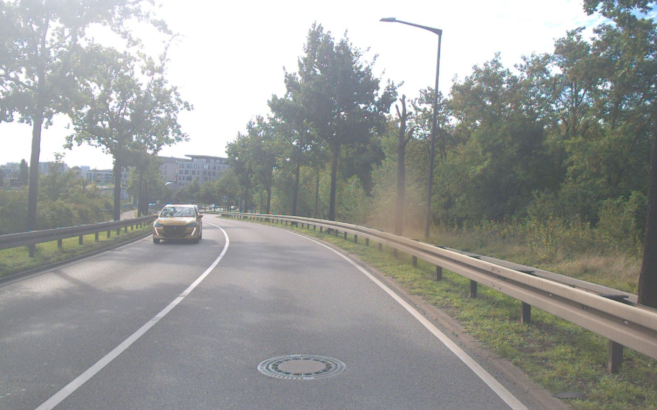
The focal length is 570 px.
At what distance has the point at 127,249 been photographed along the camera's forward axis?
62.7 ft

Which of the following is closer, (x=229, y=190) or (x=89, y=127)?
(x=89, y=127)

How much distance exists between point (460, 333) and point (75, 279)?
8532mm

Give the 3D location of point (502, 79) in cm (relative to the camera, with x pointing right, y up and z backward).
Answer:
(1249, 862, -4047)

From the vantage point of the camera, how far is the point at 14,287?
10595 mm

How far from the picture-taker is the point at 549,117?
33022 millimetres

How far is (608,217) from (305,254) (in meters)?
11.5

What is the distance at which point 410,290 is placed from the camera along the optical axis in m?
9.73

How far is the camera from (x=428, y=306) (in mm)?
8370

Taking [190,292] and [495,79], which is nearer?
[190,292]

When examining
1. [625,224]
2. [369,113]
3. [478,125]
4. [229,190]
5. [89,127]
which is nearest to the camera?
[625,224]

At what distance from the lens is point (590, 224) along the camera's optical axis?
78.0 feet

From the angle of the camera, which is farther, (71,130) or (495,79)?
(495,79)

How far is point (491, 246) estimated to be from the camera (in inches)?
755

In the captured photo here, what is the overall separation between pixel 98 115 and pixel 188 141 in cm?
575

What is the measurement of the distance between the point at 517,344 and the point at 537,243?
12.5 m

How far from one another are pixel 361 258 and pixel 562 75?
72.1ft

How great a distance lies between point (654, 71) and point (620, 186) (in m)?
5.43

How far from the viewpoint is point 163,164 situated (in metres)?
61.8

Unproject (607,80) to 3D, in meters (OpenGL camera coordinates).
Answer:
(14.11, 6.02, -28.42)

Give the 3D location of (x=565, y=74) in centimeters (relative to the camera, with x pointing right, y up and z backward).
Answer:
(1399, 737, -3318)

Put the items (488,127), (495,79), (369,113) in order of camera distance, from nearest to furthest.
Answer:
(369,113) → (488,127) → (495,79)

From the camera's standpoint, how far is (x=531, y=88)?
1349 inches
